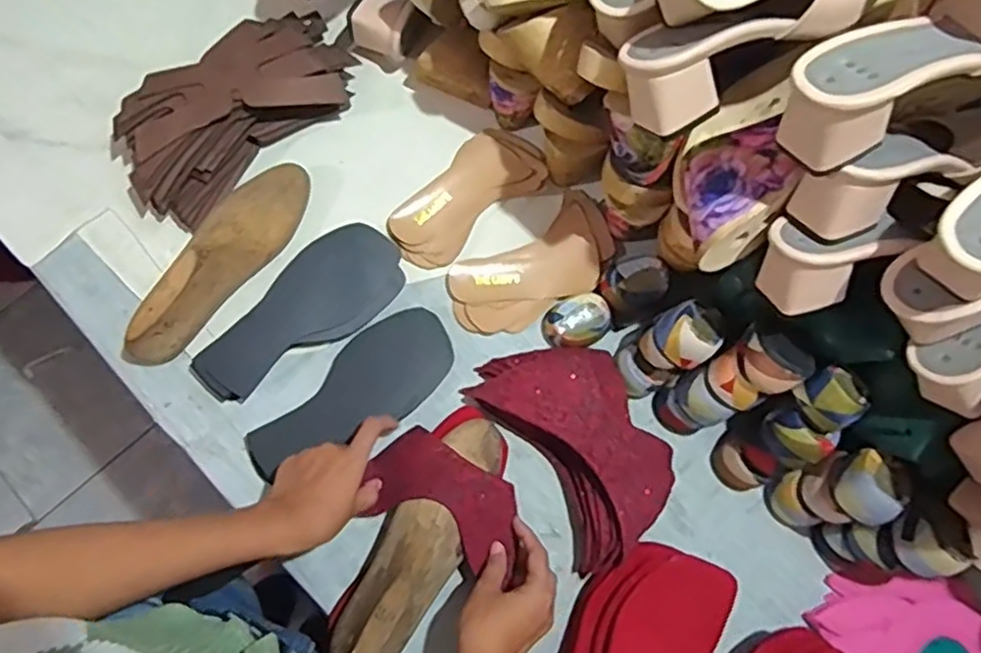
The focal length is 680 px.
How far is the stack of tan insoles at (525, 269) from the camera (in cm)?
70.4
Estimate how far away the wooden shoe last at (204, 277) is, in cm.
65.3
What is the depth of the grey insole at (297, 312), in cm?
66.5
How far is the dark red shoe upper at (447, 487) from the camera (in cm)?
60.9
